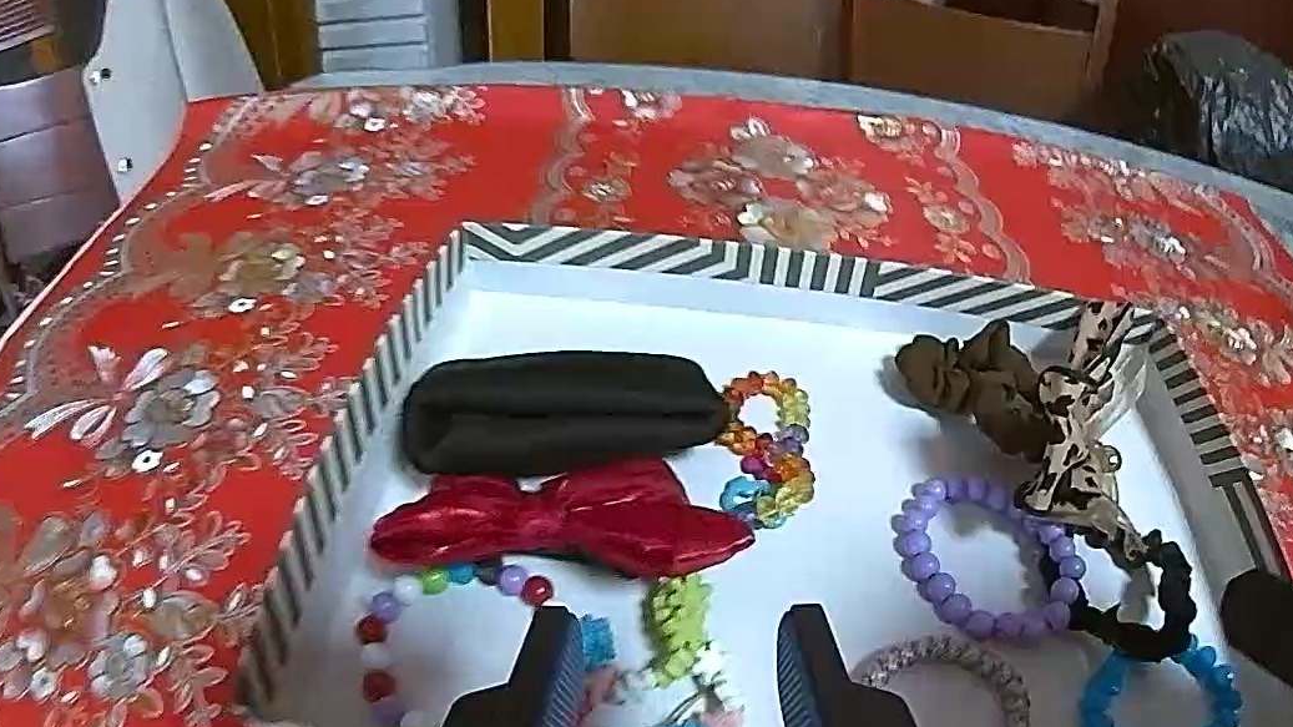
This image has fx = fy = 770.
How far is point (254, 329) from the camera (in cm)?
31.8
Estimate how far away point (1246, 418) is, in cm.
32.6
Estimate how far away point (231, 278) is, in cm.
34.6
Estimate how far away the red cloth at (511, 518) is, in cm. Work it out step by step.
True span ≈ 10.5 cm
Edges: (380, 518), (737, 518)
Apparent span = 737 − 380 = 357 px
Depth = focal length × true span / apparent span = 770 × 10.5 / 357 = 22.6 cm
